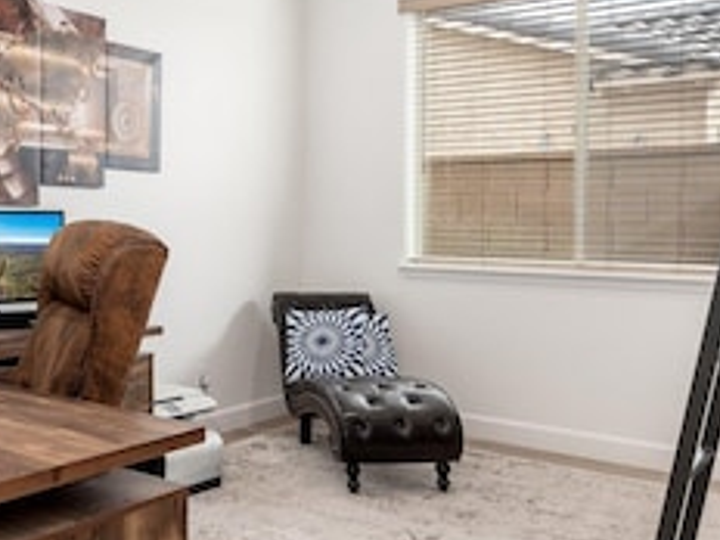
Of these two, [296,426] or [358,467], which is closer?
[358,467]

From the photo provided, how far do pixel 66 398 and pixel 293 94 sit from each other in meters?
3.44

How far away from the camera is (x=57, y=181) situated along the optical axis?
12.5ft

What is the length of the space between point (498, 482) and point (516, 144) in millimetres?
1748

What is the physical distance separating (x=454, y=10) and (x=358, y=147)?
0.89 meters

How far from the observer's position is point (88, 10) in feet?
12.9

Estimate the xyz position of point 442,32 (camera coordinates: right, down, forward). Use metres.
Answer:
(0.41, -1.30, 5.14)

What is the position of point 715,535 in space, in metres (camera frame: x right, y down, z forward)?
(1.25, 0.96, 3.84)

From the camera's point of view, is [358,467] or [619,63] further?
[619,63]

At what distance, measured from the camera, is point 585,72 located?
4.84m

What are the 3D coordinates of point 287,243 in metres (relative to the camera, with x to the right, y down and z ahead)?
(-0.45, -0.16, 5.37)

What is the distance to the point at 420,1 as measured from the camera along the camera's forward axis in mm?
5056

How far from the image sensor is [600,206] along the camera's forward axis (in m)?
4.84

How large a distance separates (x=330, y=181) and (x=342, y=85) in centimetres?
56

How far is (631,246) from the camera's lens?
478cm

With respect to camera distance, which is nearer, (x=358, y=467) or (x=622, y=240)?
(x=358, y=467)

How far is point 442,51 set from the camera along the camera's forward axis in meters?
5.15

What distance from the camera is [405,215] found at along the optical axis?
5.23m

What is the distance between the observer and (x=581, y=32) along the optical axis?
4.81 metres

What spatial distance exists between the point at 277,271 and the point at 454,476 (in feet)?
5.14

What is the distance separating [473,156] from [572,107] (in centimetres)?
55
